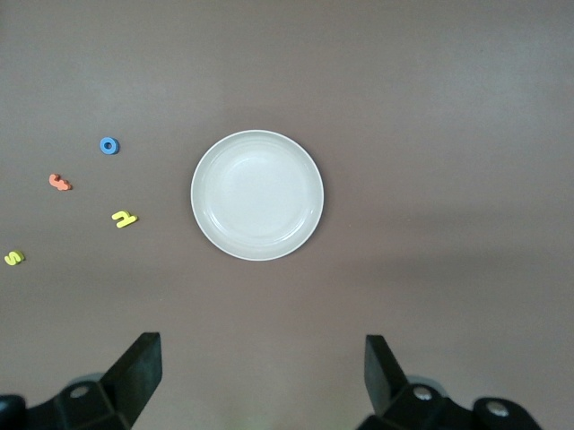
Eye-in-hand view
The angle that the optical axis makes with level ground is 78°.
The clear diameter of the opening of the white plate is 18.7 cm.
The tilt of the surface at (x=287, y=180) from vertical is 87°.
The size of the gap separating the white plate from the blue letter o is 12.4 cm.
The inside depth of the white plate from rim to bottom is 1.9 cm.
